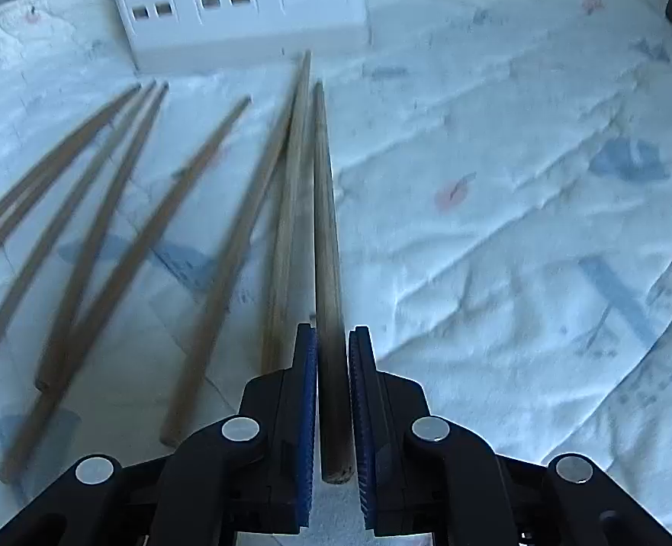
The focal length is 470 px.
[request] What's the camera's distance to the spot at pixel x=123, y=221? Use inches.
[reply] About 8.2 in from the camera.
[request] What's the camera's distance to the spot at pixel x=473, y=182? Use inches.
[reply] About 7.8 in from the camera.
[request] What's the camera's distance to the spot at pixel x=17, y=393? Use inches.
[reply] About 5.8 in from the camera.
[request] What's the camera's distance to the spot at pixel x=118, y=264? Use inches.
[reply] About 7.4 in from the camera.
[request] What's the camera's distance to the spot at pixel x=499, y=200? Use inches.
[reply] About 7.4 in from the camera.
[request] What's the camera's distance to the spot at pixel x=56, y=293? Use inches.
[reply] About 7.1 in from the camera.
